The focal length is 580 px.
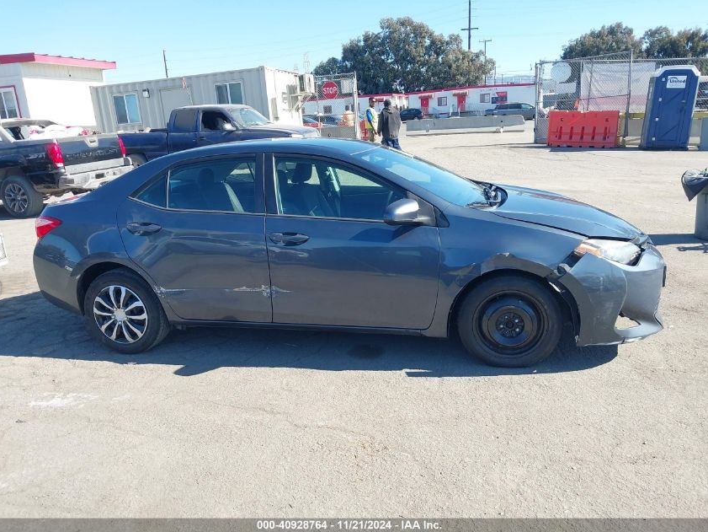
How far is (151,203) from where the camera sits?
4552 mm

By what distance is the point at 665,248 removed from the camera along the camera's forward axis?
23.0ft

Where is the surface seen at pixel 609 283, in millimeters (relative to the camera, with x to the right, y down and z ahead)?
(1684, 117, 3825)

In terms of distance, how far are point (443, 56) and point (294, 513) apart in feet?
229

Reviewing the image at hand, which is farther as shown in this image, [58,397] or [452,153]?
[452,153]

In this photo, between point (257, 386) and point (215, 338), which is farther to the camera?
point (215, 338)

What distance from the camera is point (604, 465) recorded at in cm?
303

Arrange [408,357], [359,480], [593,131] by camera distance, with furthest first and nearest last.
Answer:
[593,131] > [408,357] > [359,480]

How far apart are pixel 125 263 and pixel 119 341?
0.66 metres

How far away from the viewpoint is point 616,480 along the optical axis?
2914mm

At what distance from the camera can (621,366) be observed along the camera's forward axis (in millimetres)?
4085

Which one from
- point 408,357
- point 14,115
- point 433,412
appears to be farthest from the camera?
point 14,115

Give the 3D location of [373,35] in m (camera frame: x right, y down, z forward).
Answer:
(2.28, -27.01, 68.07)

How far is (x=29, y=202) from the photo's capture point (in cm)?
1112

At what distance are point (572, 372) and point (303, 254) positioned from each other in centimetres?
206

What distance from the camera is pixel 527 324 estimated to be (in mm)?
3990

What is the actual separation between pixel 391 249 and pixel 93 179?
8.82m

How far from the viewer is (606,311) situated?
385 centimetres

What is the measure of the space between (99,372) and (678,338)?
447 cm

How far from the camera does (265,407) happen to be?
3784mm

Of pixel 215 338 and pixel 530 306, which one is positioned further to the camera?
pixel 215 338

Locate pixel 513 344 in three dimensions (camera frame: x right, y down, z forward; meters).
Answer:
(1.11, 0.55, 4.05)

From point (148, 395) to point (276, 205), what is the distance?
1623 mm
